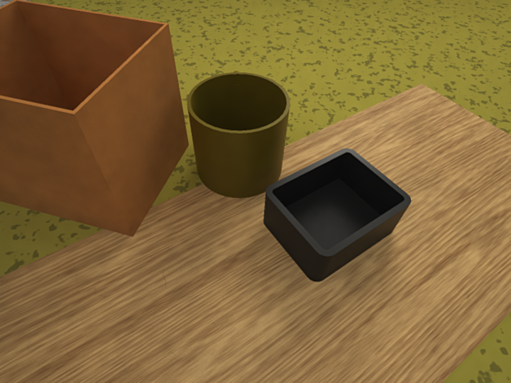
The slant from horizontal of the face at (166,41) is 90 degrees.
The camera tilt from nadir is 40 degrees.
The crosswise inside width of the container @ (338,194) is 0.067 meters.
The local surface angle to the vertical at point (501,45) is 90 degrees.
